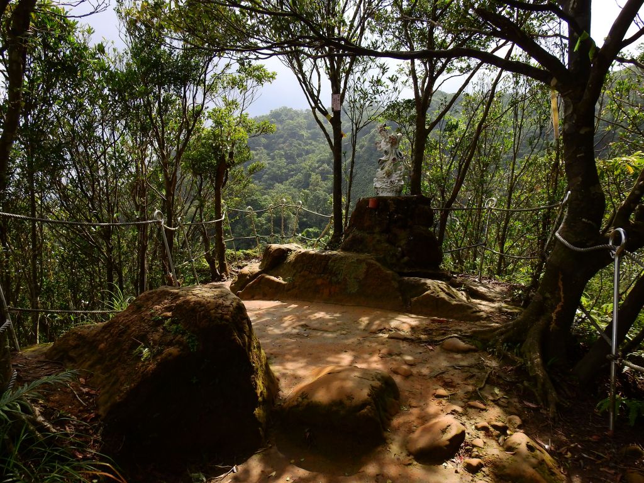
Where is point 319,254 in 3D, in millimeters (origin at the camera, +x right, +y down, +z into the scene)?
(-37, 216, 5859)

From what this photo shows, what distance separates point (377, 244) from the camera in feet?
19.7

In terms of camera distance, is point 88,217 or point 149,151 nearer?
point 88,217

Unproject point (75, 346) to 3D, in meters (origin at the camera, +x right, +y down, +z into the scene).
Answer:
(-1.79, 0.76, 2.53)

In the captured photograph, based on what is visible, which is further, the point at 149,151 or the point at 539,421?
the point at 149,151

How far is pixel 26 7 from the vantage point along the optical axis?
2.21 meters

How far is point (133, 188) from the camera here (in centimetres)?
815

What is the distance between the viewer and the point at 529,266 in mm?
9992

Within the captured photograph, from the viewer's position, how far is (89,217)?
7234 millimetres

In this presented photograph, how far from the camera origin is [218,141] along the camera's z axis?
25.8 ft

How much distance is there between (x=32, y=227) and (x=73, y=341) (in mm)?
5680

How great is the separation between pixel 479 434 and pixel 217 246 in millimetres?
6651

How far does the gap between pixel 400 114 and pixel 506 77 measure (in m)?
3.50

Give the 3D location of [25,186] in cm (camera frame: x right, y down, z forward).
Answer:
(-525, -98, 618)

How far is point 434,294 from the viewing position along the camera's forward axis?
15.4 ft

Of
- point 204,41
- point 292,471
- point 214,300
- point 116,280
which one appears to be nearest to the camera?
point 292,471

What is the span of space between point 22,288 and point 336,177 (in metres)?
8.42

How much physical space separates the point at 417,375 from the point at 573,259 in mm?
1577

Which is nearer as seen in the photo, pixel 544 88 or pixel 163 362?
pixel 163 362

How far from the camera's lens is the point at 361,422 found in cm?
218

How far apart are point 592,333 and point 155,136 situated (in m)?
8.38

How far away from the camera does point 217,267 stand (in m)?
9.05

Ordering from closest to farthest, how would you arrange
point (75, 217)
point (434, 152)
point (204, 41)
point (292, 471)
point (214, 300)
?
point (292, 471) < point (214, 300) < point (204, 41) < point (75, 217) < point (434, 152)
